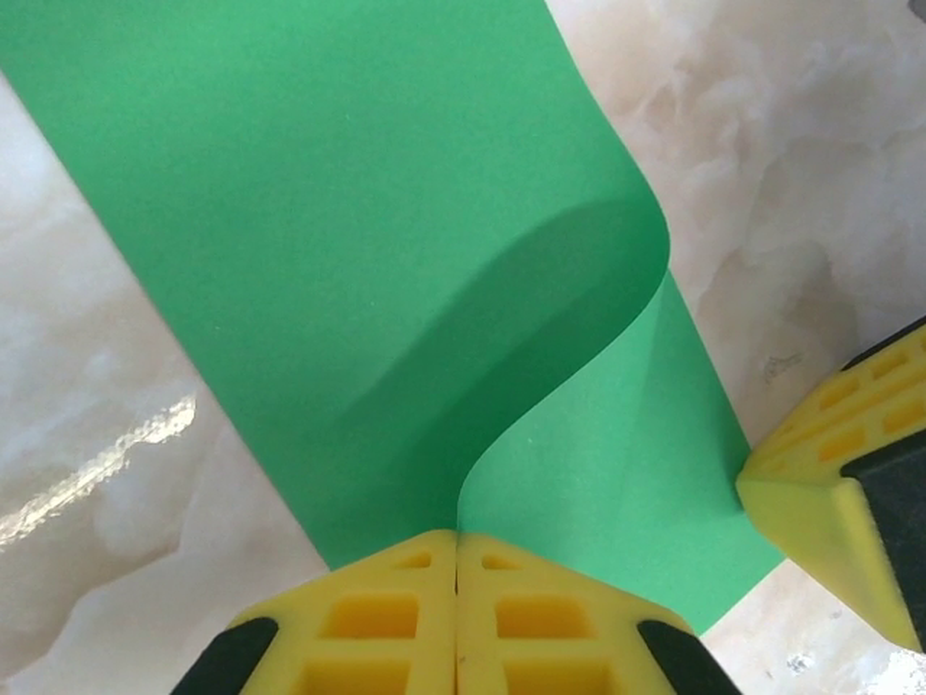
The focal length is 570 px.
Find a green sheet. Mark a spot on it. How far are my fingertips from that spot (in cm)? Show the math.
Where the fingertips would meet: at (458, 560), depth ~ 9.4 cm
Green sheet: at (381, 210), depth ~ 10.8 cm
Ahead = object depth - fingertip depth = 10.8 - 9.4 = 1.4 cm
Right of the fingertips ~ -1.5 cm
Down from the fingertips ~ -6.1 cm
Straight-line distance = sqrt(ahead**2 + right**2 + down**2) = sqrt(1.4**2 + (-1.5)**2 + (-6.1)**2) = 6.4 cm
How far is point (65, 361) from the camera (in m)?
0.10
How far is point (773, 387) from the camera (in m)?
0.14
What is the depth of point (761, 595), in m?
0.14
